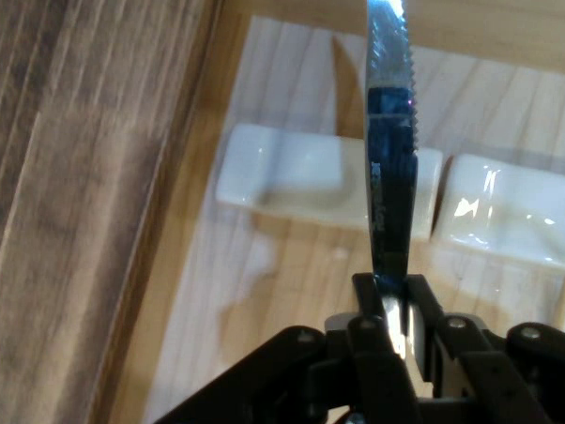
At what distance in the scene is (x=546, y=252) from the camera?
24.4 cm

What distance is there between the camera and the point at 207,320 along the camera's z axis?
29.5cm

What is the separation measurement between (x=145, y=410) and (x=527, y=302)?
0.647 ft

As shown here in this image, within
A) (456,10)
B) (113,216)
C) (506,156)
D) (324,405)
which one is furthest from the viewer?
(506,156)

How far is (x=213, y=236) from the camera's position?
0.298 meters

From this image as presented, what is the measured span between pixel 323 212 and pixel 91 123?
0.115 meters

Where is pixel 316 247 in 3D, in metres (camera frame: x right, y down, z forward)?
(0.017, 0.018, 0.286)

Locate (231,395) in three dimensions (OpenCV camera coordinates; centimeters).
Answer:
(-1.0, 3.6, 11.1)

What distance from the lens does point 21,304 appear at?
0.639ft

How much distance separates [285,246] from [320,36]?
0.110m

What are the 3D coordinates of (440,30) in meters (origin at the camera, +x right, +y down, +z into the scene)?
(0.071, -0.082, 0.256)

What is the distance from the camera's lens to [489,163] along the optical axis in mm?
257

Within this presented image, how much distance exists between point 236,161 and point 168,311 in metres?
0.088

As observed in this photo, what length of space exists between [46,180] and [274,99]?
13.5 cm

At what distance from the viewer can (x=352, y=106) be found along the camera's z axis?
0.942 ft

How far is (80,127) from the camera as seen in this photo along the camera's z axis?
19.5cm

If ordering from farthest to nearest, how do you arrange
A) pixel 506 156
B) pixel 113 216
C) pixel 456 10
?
pixel 506 156 → pixel 456 10 → pixel 113 216

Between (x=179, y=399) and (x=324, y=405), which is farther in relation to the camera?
(x=179, y=399)

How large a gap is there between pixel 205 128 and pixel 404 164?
0.167 m

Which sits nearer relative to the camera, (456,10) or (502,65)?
(456,10)

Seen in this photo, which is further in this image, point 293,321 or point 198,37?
point 293,321

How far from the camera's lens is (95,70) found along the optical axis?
7.68 inches

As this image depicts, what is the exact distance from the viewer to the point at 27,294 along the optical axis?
19.4 centimetres
